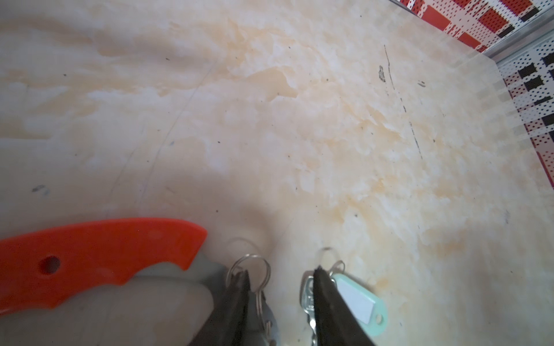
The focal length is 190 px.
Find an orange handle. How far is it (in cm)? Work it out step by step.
Pixel: (56, 262)
Edges: (91, 222), (105, 283)
Size in pixels = √((105 - 91)² + (283 - 222)²) = 63 px
Actual size ≈ 2.6 cm
Distance = focal length × actual size / size in pixels = 190 × 2.6 / 63 = 7.8 cm
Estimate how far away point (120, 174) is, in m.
0.10
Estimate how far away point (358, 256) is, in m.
0.14
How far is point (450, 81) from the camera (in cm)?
29.7
